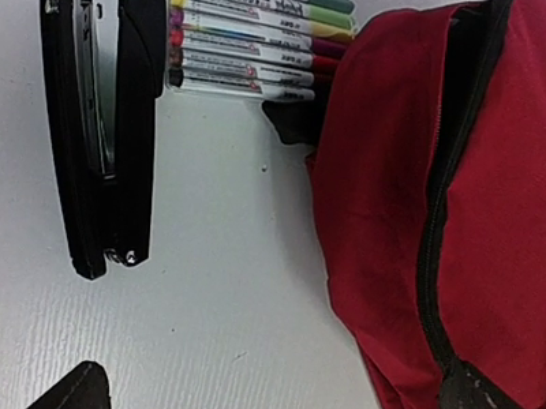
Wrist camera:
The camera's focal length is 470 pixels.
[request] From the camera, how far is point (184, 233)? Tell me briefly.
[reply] I'd estimate 259 mm.
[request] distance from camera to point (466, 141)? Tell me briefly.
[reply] 195 mm from the camera.
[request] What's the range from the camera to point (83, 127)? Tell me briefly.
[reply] I'd say 205 mm.
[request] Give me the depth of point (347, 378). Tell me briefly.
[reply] 329 mm, roughly.
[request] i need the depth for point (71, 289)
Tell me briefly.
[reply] Somewhere near 222 mm.
